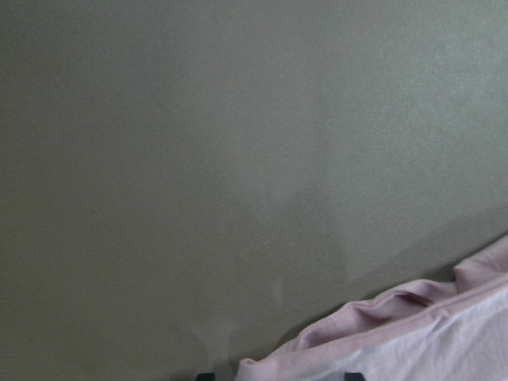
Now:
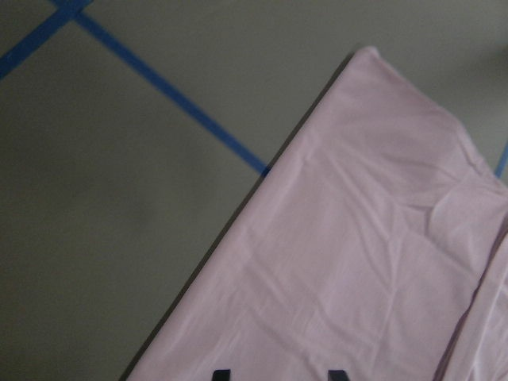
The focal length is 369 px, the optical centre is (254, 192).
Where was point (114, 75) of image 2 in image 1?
out of view
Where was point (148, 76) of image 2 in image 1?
out of view
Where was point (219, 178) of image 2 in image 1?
out of view
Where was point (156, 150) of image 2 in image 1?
out of view
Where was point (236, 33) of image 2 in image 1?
out of view
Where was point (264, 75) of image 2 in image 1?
out of view
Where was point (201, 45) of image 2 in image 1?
out of view
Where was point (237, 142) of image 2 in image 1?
out of view
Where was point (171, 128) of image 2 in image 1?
out of view
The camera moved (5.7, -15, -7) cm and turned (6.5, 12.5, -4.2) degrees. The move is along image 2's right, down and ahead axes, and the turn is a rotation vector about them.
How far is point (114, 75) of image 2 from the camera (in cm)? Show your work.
In image 1: out of view, so can't triangulate
Depth by eye ≈ 25.0 cm
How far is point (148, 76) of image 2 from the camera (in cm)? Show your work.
In image 1: out of view, so can't triangulate
Depth by eye ≈ 26.0 cm
